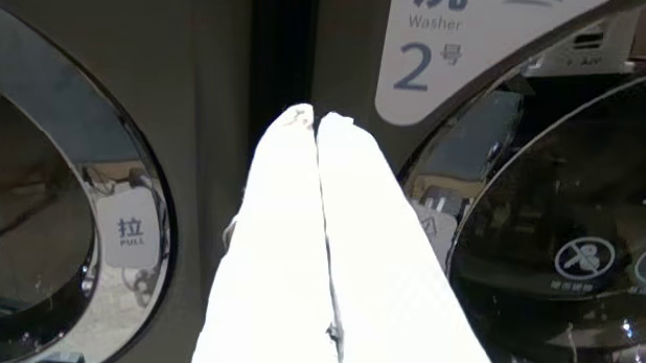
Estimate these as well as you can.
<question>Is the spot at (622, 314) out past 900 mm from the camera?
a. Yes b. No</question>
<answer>b</answer>
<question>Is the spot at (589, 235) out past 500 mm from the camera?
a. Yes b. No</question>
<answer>a</answer>
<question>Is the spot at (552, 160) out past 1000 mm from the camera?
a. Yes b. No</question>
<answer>b</answer>
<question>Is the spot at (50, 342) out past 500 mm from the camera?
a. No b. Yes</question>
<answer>b</answer>
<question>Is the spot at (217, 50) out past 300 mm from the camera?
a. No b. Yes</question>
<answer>b</answer>
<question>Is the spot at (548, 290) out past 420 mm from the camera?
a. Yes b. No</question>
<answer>a</answer>
